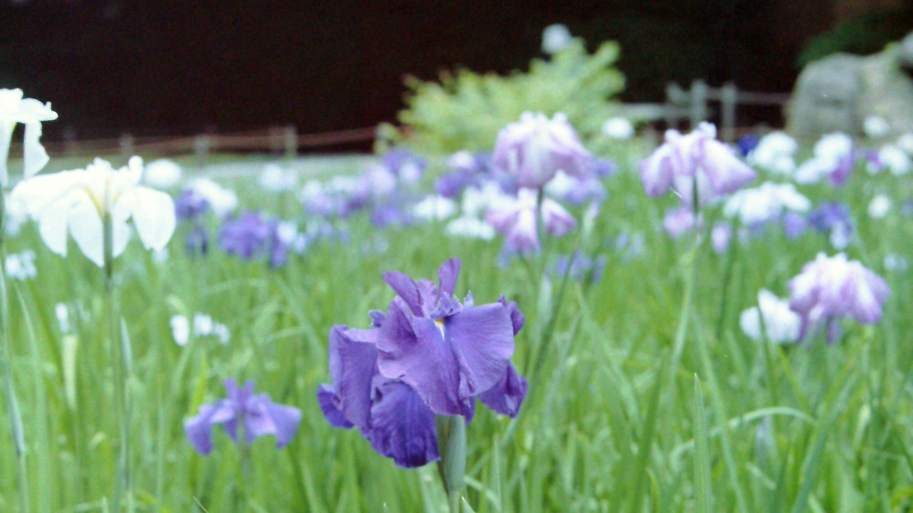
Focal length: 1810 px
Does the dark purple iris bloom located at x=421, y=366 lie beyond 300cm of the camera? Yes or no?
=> no
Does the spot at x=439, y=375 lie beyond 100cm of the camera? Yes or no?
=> yes
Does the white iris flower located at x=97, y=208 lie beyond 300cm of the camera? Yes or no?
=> no
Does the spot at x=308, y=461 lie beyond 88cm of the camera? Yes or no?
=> yes
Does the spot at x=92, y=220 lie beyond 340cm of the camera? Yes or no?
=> no
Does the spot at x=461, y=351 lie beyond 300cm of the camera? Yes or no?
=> no
